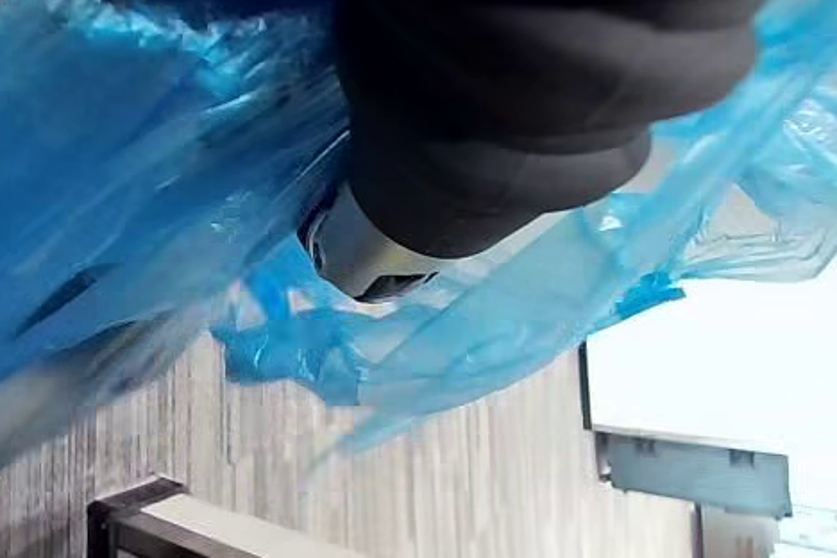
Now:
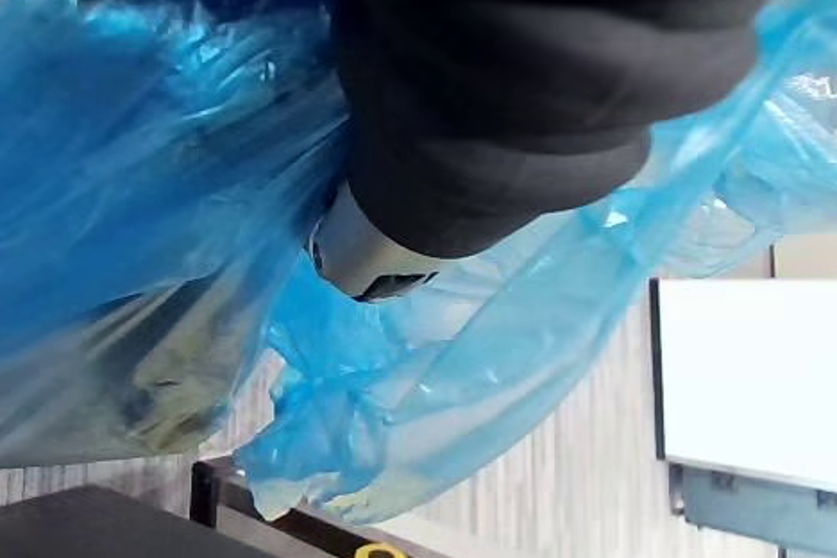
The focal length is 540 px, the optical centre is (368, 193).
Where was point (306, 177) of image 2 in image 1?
moved
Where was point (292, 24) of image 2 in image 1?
moved
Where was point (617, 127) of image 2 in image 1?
on the gripper
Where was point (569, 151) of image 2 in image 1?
on the gripper
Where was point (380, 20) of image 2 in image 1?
on the gripper
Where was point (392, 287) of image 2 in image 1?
on the gripper
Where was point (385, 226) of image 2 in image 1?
on the gripper
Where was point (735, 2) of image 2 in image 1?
on the gripper
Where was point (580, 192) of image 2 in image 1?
on the gripper
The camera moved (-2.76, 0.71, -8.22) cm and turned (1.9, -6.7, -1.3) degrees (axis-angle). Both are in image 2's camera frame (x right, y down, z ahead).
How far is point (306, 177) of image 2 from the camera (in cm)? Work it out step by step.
Same point in image 1: it moved, so can't triangulate
Depth ~ 9.6 cm
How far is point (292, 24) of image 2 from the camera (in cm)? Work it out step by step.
Same point in image 1: it moved, so can't triangulate
Depth ~ 8.5 cm
